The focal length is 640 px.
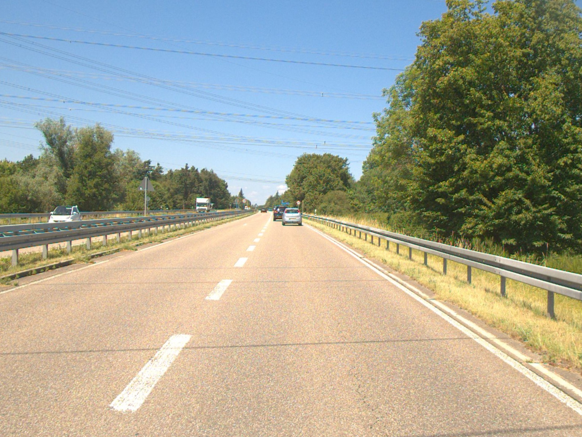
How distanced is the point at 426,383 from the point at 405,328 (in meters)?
2.43

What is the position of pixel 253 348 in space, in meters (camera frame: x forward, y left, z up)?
(7.05, 0.41, -1.36)

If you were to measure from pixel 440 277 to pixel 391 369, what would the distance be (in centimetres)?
798

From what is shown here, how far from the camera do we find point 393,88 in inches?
1438

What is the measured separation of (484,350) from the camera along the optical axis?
22.7 feet

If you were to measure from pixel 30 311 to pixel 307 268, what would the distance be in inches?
313

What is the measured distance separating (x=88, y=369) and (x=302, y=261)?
40.7 ft

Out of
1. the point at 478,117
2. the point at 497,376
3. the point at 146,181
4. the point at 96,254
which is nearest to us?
the point at 497,376

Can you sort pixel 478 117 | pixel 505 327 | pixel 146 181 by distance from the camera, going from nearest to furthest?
pixel 505 327
pixel 478 117
pixel 146 181

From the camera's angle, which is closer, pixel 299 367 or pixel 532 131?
pixel 299 367

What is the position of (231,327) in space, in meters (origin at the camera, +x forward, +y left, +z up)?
(8.22, 0.76, -1.33)

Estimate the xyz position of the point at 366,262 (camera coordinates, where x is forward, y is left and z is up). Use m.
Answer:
(17.90, -2.14, -1.19)

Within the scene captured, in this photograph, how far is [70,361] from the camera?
6.46 metres

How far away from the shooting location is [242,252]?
21.6 metres

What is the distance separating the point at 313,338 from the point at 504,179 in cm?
1823

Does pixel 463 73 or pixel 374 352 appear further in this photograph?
pixel 463 73

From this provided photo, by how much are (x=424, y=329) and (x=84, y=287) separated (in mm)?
7034

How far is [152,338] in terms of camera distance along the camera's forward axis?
24.6ft

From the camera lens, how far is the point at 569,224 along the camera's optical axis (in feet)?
79.9

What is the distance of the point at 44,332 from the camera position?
7.78 meters

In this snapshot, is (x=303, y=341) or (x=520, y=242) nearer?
(x=303, y=341)

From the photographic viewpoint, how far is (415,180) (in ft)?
108

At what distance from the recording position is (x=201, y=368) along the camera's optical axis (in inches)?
242
